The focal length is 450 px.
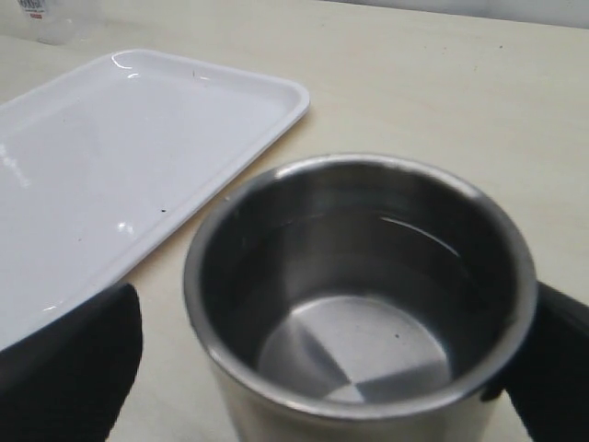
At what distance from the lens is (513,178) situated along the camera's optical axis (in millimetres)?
238

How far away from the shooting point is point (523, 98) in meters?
0.298

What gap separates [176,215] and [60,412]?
0.139 meters

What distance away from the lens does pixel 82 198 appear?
0.252 m

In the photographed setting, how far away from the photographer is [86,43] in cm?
43.5

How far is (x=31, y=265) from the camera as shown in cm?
21.6

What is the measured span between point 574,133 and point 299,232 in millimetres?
215

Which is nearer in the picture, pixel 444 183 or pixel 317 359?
pixel 444 183

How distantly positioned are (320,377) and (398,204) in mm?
53

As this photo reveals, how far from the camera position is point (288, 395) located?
0.072 metres

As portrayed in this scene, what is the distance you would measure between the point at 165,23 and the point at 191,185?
28.3cm

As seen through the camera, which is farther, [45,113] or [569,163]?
[45,113]

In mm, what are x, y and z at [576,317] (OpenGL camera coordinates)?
(54, -22, -88)

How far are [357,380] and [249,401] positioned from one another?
0.056 metres

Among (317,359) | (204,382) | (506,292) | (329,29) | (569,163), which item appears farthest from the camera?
(329,29)

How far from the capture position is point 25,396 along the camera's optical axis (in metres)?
0.075

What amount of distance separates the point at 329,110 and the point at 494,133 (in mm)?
103

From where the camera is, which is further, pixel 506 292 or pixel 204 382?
pixel 204 382

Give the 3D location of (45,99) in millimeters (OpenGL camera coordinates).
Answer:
(-179, 74, -331)

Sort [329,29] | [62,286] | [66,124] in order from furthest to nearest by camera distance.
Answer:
[329,29]
[66,124]
[62,286]

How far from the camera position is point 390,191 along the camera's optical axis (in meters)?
0.116

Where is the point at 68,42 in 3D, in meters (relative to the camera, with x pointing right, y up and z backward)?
(-0.216, 0.154, -0.440)

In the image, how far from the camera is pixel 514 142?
262 millimetres
